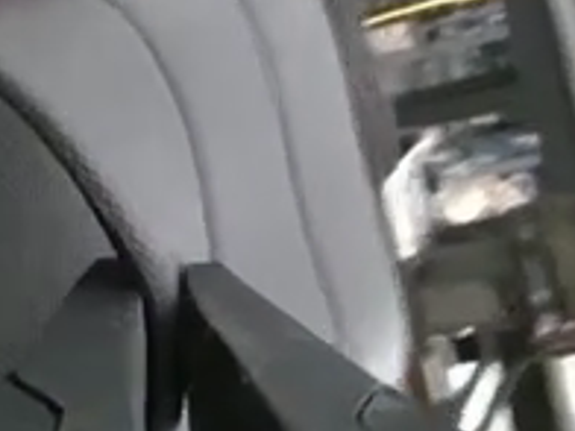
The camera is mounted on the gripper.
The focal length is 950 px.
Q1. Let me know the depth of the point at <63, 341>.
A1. 3 in

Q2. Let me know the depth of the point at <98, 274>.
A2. 4 in

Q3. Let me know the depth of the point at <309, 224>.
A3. 6 in

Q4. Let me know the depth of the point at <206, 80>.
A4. 5 in

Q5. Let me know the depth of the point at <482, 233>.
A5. 26 in

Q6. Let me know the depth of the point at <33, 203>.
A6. 5 in

